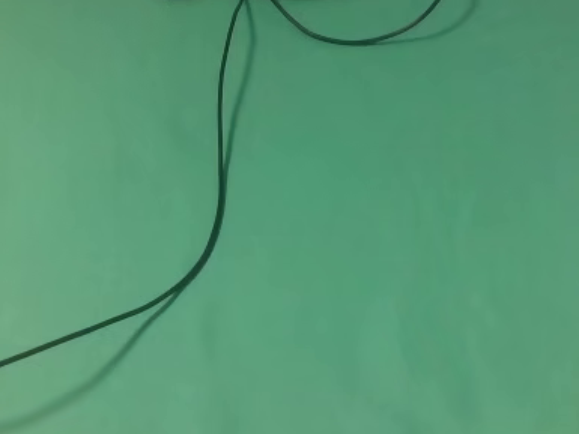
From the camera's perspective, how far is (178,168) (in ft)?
1.649

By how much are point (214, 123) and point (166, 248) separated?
9.3 centimetres

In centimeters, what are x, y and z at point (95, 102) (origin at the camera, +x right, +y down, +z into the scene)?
(-11.8, -6.9, 54.7)

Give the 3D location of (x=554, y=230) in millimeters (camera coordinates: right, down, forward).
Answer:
(130, 6, 448)

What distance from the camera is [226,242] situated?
1.524 feet

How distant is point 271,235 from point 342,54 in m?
0.146

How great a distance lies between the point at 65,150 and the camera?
522 mm

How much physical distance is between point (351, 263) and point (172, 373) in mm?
102

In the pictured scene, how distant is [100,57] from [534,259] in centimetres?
30.0

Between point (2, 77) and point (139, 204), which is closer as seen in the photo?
point (139, 204)

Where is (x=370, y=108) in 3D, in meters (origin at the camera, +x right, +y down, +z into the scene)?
(0.047, -0.062, 0.519)

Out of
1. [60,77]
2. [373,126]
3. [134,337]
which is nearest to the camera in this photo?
[134,337]

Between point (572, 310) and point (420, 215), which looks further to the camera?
point (420, 215)

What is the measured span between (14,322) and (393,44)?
0.275 meters

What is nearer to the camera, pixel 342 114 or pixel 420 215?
pixel 420 215

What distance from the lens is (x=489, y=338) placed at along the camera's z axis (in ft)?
1.352

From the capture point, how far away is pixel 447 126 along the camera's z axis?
0.503 meters

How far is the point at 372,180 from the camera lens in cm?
48.2

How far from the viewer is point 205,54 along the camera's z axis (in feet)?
1.856

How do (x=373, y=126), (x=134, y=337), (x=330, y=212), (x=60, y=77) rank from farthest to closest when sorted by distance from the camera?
(x=60, y=77) > (x=373, y=126) > (x=330, y=212) > (x=134, y=337)

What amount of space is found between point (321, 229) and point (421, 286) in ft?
0.201

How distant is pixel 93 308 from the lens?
44.7 cm

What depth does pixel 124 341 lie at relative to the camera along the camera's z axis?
43.2 cm
